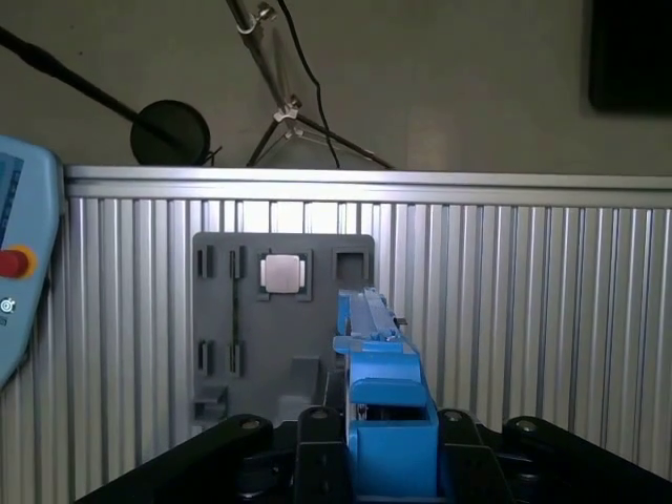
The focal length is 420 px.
**Question:** what's the real distance the grey fixture plate located at column 222, row 316 to the small processor chip located at column 285, row 275
Reply in plain English.
**Answer:** roughly 8.7 centimetres

**Question:** How much is the distance from the spot at column 294, row 383 to the spot at column 217, row 50? Reply in plain English.
**Answer:** That's roughly 116.3 centimetres.

**Question:** Estimate how far from the lens the spot at column 368, row 335 is. Reply in plain English.
**Answer:** It's 14.7 centimetres away.

**Question:** In this image, which is closer: the spot at column 652, row 141 or the small processor chip located at column 285, row 275? Reply in plain English.
**Answer:** The small processor chip located at column 285, row 275, I think.

**Question:** Let me know the depth of the grey fixture plate located at column 222, row 316. Reply in plain English.
**Answer:** 47.0 centimetres or so.

**Question:** How far back from the lens is the spot at column 294, row 383? Reply in plain English.
**Answer:** Looks like 44.0 centimetres.

